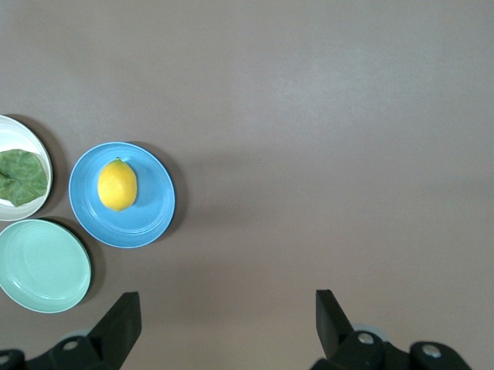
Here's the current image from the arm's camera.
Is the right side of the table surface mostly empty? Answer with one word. Yes
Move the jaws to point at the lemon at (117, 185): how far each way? 0.203 meters left / 0.023 meters up
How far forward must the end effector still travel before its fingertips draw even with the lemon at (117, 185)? ~0.335 meters
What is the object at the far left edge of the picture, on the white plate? It is a green leaf.
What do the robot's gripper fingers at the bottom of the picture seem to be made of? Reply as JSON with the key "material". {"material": "black plastic"}
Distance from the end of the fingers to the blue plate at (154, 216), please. ~0.423 meters
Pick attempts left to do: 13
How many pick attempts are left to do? 13 pick attempts
